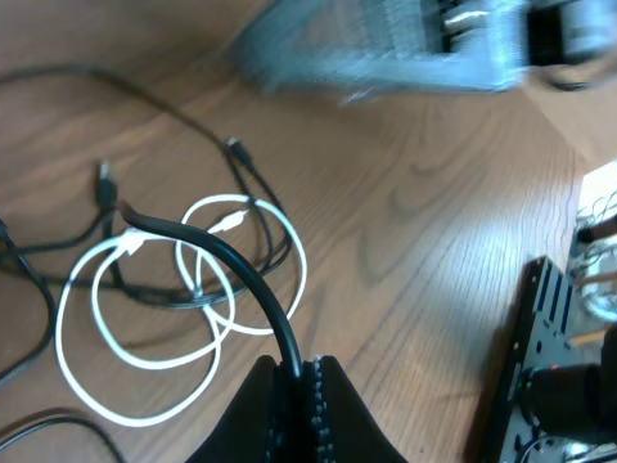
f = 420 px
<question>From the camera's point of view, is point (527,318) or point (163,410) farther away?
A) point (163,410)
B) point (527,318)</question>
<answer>B) point (527,318)</answer>
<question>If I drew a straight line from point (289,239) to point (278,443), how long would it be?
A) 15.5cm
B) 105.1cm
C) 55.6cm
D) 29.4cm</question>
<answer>D) 29.4cm</answer>
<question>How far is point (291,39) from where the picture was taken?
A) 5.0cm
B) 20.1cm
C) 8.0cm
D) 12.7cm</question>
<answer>D) 12.7cm</answer>
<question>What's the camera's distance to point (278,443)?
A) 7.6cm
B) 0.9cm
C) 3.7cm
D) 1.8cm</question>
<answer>A) 7.6cm</answer>
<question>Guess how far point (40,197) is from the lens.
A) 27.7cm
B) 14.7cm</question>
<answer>A) 27.7cm</answer>
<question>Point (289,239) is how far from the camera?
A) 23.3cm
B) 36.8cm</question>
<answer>B) 36.8cm</answer>
